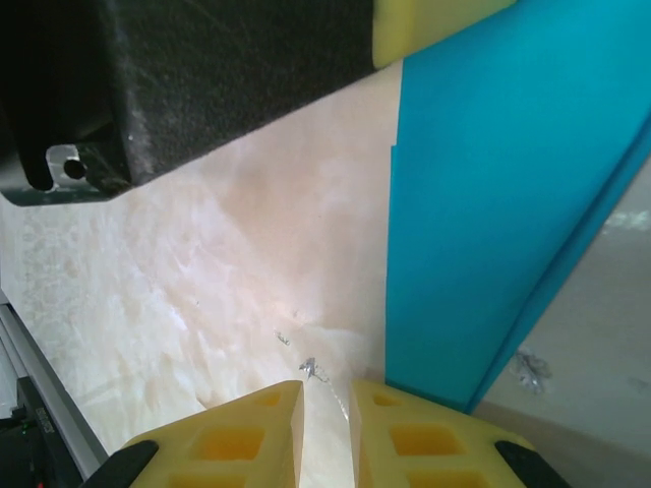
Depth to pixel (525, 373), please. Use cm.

7.1 cm

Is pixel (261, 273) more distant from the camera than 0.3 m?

No

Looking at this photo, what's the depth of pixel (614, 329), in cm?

6.2 cm

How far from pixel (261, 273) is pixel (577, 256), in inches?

3.4 in

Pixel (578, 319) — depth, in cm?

6.5 cm

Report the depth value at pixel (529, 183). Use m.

0.069 m

